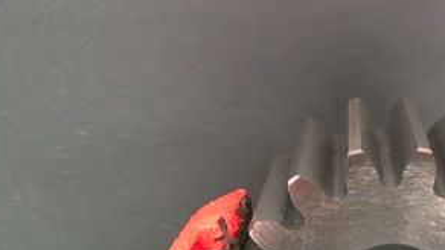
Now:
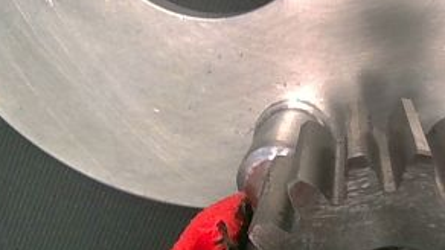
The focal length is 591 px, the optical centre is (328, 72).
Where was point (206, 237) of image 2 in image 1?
on the gripper
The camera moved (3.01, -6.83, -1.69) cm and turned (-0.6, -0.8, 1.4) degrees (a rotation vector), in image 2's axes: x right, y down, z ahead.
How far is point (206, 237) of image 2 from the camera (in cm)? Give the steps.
Same point in image 1: it moves with the camera, so can't triangulate
Estimated depth ≈ 7.8 cm
